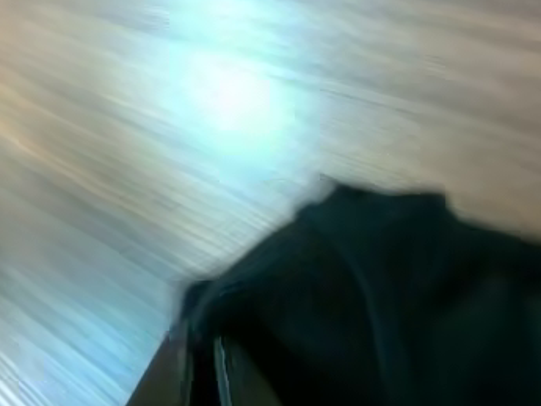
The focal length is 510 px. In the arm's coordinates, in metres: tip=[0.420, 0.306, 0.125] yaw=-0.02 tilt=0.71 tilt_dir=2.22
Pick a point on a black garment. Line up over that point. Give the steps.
Black garment: at (430, 328)
Spot straight below the gripper: (364, 277)
Gap right in the image: about 0.024 m
Gap up in the image: about -0.019 m
Image right, in the arm's axes = (cos(yaw), sin(yaw)) = (cos(-0.02), sin(-0.02)) = (1.000, -0.020)
Image up, in the arm's axes = (-sin(yaw), cos(yaw)) = (0.020, 1.000)
Move = gap right * image right + gap up * image up = 0.024 * (1.000, -0.020) + (-0.019) * (0.020, 1.000) = (0.024, -0.019) m
Goal = tip + move = (0.420, 0.306) + (0.024, -0.019) = (0.444, 0.287) m
Distance to move = sqrt(0.024^2 + (-0.019)^2) = 0.031 m
Lined up before the move (within 0.02 m)? 0.031 >= 0.02, so no
